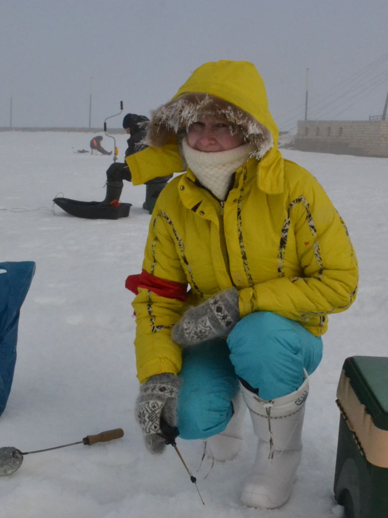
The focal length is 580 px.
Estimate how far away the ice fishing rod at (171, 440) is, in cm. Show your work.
Edges: (161, 419), (205, 503)
Real size ≈ 27.3 cm
Size in pixels = sqrt((205 - 161)^2 + (503 - 419)^2) = 95 px
Distance from the camera = focal length * real size / size in pixels = 580 * 27.3 / 95 = 166.7 cm
